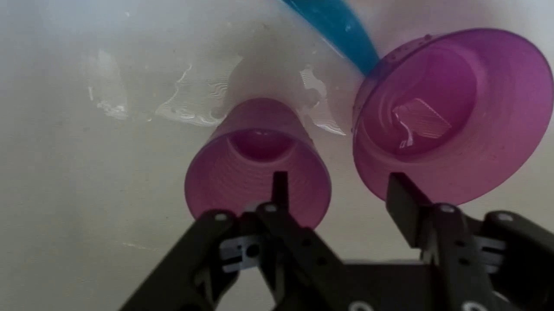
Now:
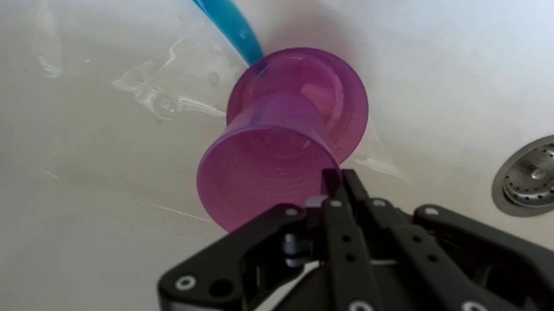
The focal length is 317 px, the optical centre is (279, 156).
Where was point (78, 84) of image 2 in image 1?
[148, 127]
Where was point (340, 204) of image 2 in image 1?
on the gripper
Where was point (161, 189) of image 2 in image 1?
hidden
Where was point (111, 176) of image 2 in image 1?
hidden
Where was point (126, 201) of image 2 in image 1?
hidden
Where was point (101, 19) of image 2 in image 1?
[167, 44]
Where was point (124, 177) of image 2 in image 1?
hidden
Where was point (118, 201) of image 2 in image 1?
hidden
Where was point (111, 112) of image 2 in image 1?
[189, 154]
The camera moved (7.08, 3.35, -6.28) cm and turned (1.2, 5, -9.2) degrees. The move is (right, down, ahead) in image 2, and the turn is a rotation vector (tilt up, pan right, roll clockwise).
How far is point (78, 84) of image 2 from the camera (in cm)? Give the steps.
In image 1: (148, 127)
Lens distortion: small
With the camera's turn undone = (148, 127) rotated by (-1.2, -5, 9.2) degrees = (121, 109)
Disparity in x = 121 - 78 = 43 px
Pixels from centre = 121 - 279 = -158 px
Depth = (focal length * move right - pixels from centre * move ahead) / disparity = (317 * 7.08 - (-158) * (-6.28)) / 43 = (2244.36 - 992.24) / 43 = 1252.12 / 43 = 29.1 cm
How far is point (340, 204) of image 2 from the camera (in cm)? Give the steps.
In image 1: it moves with the camera, so can't triangulate
Depth: about 12.7 cm
